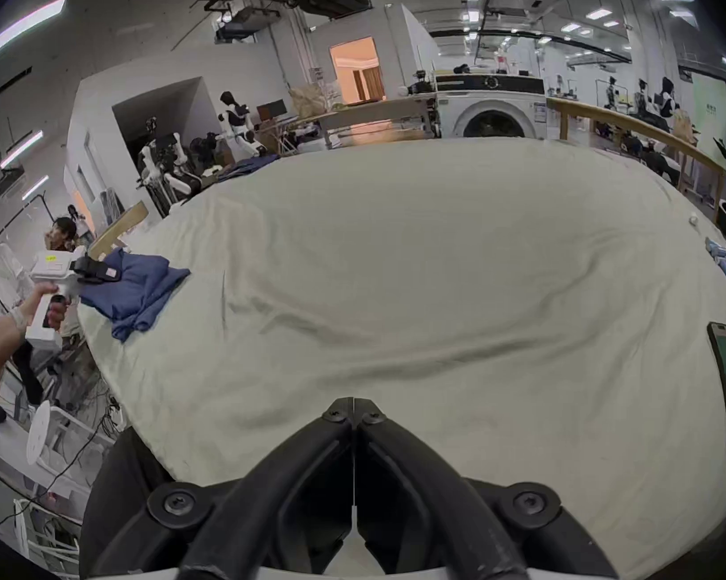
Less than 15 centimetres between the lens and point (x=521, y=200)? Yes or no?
No.

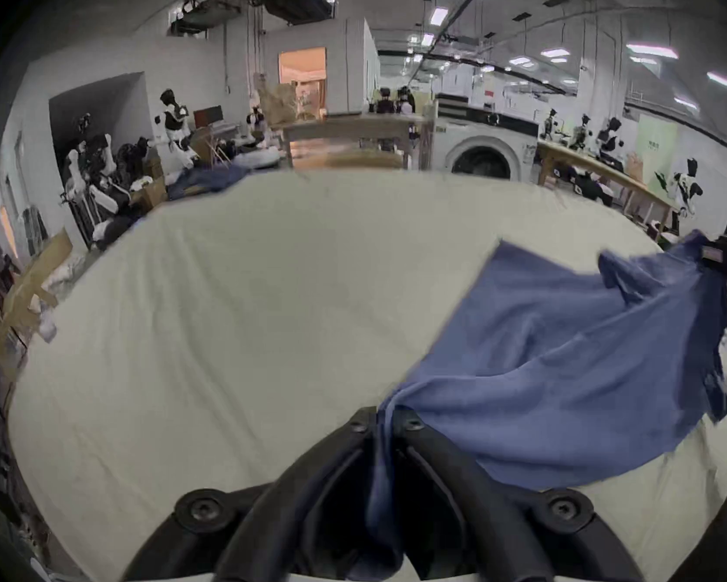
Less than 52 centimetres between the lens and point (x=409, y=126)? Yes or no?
No.

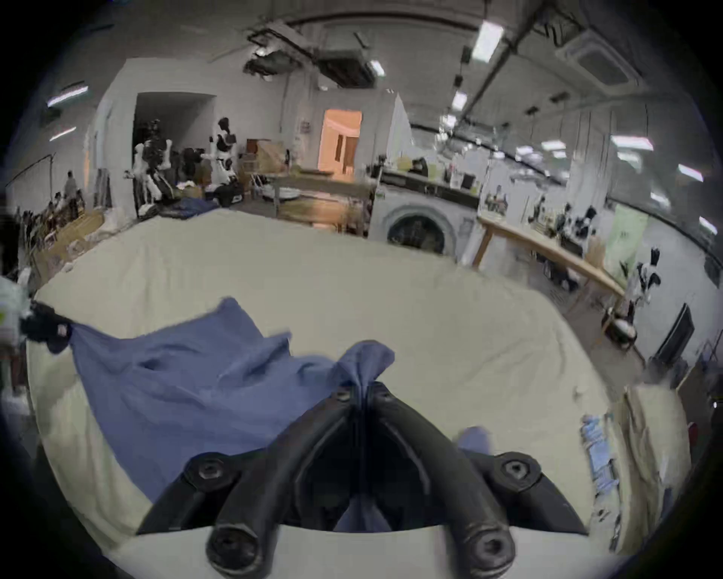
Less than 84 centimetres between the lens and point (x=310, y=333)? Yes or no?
Yes.

